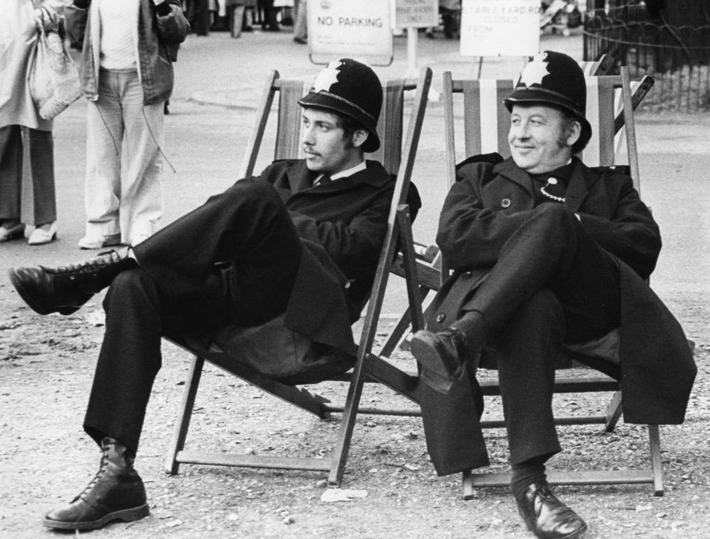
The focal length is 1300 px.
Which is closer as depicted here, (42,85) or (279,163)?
(279,163)

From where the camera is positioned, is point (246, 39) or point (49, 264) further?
point (246, 39)

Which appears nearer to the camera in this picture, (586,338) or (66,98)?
(586,338)

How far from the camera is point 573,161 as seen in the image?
449cm

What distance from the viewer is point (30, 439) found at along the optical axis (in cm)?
470

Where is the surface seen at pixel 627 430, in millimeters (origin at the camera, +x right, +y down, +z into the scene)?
(983, 581, 4707)

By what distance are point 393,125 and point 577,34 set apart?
2178 centimetres

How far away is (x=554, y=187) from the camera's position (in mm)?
4410

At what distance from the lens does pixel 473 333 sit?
375 centimetres

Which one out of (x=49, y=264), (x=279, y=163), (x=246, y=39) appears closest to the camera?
(x=279, y=163)

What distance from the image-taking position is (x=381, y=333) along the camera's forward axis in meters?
6.12

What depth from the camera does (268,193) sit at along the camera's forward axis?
3906 millimetres

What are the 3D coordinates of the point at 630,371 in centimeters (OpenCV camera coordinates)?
(84, 31, 398)

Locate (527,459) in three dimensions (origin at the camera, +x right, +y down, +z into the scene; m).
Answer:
(0.50, 0.55, 3.79)

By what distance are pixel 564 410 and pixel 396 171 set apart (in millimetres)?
1120

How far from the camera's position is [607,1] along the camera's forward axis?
16594mm

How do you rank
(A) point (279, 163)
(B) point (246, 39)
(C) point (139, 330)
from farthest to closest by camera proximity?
(B) point (246, 39) → (A) point (279, 163) → (C) point (139, 330)

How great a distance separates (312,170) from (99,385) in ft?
4.00

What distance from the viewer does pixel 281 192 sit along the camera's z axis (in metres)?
4.68

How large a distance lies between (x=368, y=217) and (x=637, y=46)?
10431mm

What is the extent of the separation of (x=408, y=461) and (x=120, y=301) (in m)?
1.16

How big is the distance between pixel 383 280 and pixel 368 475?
2.12 ft

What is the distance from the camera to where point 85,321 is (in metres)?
6.37
